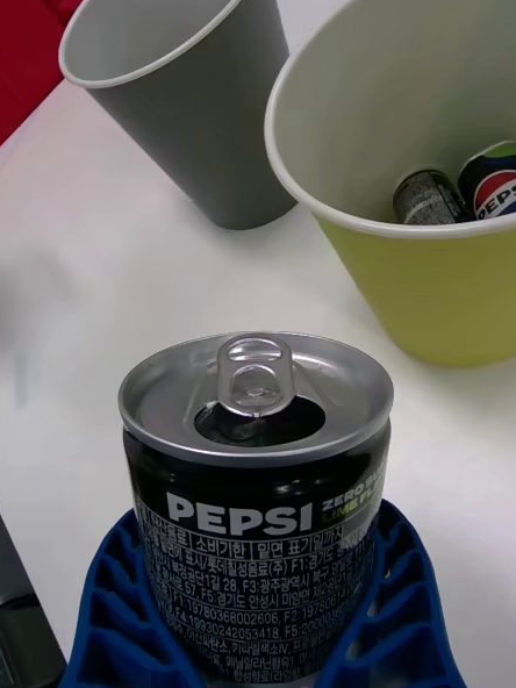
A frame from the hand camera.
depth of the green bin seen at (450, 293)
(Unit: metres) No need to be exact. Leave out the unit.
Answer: 0.25
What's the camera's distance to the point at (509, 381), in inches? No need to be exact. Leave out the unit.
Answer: 15
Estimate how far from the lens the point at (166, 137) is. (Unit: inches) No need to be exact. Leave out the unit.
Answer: 17
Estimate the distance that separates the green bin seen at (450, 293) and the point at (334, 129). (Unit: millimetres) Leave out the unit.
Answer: 160
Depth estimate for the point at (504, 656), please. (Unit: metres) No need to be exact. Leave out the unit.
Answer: 0.30
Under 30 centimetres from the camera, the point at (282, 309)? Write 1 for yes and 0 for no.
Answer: 0
